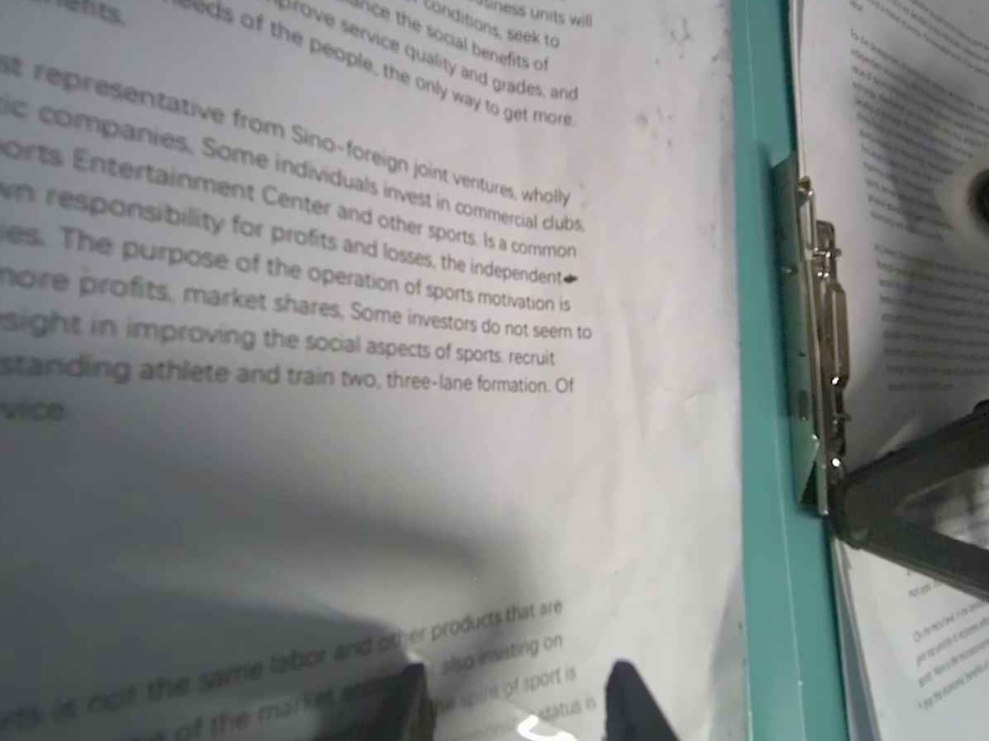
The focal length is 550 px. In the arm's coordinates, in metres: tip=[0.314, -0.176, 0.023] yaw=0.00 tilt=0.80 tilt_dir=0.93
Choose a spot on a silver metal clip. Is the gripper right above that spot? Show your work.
Silver metal clip: at (807, 238)
Going straight down, the gripper lands at: (481, 680)
Offset right in the image ≈ 0.100 m
Offset up in the image ≈ 0.097 m
Image right, in the arm's axes = (cos(yaw), sin(yaw)) = (cos(0.00), sin(0.00)) = (1.000, 0.000)
Image up, in the arm's axes = (-sin(yaw), cos(yaw)) = (0.000, 1.000)
Move = offset right × image right + offset up × image up = 0.100 × (1.000, 0.000) + 0.097 × (0.000, 1.000) = (0.100, 0.097) m
Target = tip + move = (0.314, -0.176) + (0.100, 0.097) = (0.414, -0.079) m
Length of the move = √(0.100² + 0.097²) = 0.139 m
Lined up (within 0.02 m)? 0.139 ≥ 0.02, so no
